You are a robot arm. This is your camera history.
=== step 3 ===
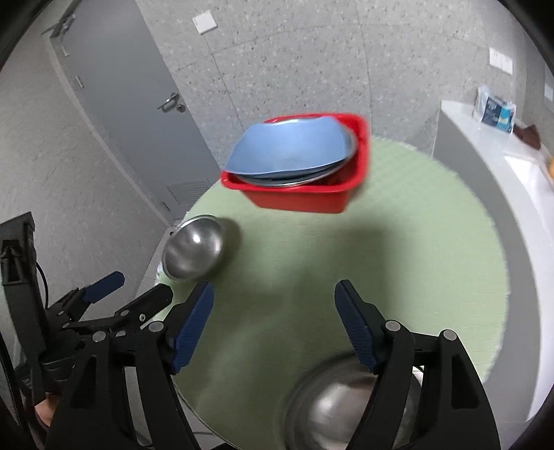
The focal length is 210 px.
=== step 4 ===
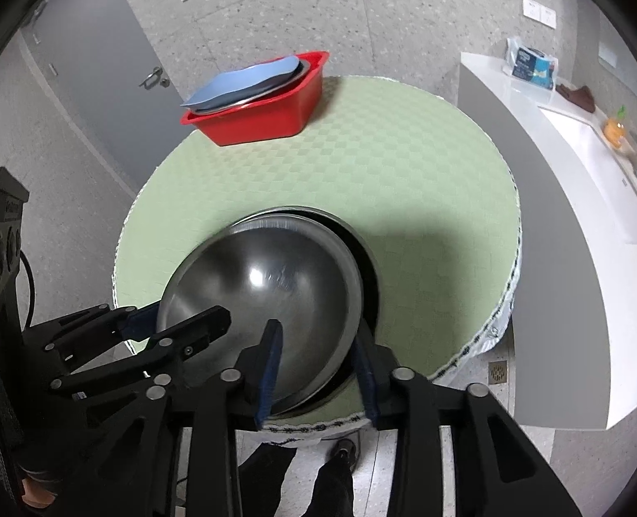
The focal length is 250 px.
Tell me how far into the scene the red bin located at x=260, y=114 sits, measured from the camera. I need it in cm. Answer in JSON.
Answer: {"estimate_cm": 29.2}
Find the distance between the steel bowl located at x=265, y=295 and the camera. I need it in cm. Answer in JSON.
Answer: {"estimate_cm": 15.7}
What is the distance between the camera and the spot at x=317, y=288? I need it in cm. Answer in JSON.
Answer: {"estimate_cm": 14.3}
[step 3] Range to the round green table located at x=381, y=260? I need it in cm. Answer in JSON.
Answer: {"estimate_cm": 25.3}
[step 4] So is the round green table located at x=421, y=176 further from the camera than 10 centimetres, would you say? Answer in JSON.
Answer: {"estimate": true}
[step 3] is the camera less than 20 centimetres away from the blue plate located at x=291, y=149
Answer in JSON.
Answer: {"estimate": false}
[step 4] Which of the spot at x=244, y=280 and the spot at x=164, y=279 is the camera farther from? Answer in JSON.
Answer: {"estimate": "spot at x=164, y=279"}
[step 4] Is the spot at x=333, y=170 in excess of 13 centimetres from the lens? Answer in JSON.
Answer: {"estimate": true}
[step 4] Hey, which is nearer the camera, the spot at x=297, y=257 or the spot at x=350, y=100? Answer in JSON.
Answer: {"estimate": "spot at x=297, y=257"}
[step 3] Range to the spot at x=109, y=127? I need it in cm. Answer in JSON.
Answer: {"estimate_cm": 105.4}
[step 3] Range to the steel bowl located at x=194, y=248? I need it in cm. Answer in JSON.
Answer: {"estimate_cm": 33.3}
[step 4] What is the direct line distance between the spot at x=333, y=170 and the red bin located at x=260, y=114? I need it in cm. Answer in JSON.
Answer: {"estimate_cm": 12.7}
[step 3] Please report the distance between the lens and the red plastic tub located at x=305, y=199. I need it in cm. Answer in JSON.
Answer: {"estimate_cm": 29.1}
